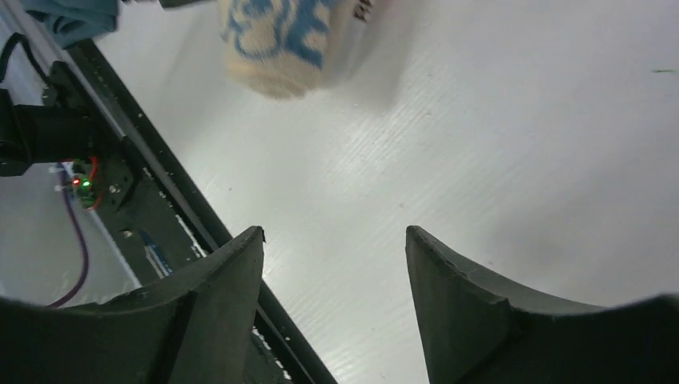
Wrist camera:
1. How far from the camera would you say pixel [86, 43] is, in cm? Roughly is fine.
About 40 centimetres
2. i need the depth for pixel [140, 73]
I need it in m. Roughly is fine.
About 0.37 metres
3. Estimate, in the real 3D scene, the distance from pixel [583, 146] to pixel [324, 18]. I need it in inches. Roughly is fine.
About 6 inches
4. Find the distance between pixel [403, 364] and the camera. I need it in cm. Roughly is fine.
About 27 centimetres
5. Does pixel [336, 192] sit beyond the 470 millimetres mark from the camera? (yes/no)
No
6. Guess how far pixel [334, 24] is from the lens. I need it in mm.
About 208 millimetres
